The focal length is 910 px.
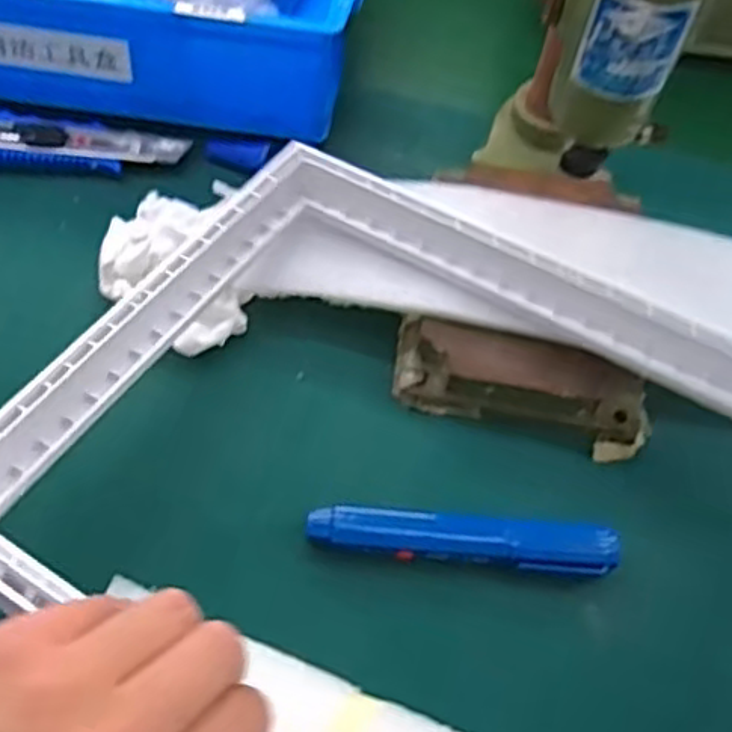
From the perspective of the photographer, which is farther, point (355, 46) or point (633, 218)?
point (355, 46)

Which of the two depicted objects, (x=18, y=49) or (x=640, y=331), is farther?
(x=18, y=49)

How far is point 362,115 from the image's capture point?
557 mm

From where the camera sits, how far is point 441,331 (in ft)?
1.532

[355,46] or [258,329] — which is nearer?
[258,329]

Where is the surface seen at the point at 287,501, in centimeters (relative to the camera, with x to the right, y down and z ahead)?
(-3.9, 6.7, 45.4)

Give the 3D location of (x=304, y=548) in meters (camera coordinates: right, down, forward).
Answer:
(-0.031, 0.089, 0.445)

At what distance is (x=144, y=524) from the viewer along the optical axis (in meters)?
0.429

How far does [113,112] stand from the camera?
1.769 feet

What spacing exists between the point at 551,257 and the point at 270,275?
143mm

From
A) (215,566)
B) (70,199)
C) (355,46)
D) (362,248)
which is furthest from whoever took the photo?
(355,46)

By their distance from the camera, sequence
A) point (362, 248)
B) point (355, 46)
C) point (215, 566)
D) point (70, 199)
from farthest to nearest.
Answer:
point (355, 46)
point (70, 199)
point (362, 248)
point (215, 566)

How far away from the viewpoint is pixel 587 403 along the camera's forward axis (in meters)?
0.465

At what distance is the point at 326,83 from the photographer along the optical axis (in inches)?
20.49

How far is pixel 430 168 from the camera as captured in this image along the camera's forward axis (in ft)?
1.781

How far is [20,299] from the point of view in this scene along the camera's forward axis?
0.490 meters

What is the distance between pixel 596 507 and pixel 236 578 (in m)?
0.182

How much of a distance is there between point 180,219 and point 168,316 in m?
0.094

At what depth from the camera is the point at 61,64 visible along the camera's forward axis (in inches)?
20.46

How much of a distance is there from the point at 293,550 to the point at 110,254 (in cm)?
18.6

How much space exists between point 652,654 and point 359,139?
0.322 metres

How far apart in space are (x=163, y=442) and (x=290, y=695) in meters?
0.146

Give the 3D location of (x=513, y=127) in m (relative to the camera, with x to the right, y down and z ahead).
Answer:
(0.085, -0.138, 0.523)
